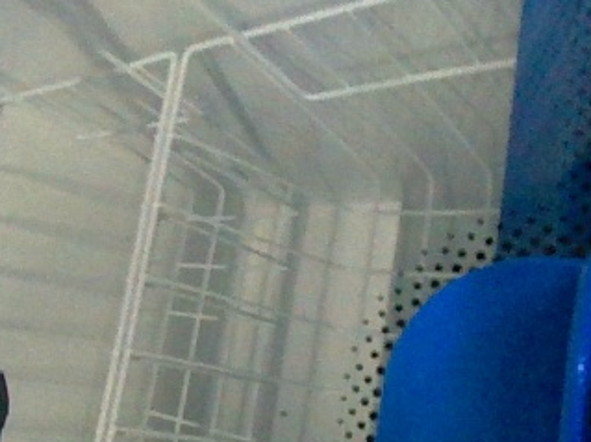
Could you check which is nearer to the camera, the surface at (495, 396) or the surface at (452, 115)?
The surface at (495, 396)
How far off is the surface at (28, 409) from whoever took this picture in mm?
581mm
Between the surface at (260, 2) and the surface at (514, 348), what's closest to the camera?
The surface at (514, 348)
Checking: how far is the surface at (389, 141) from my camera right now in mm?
479mm
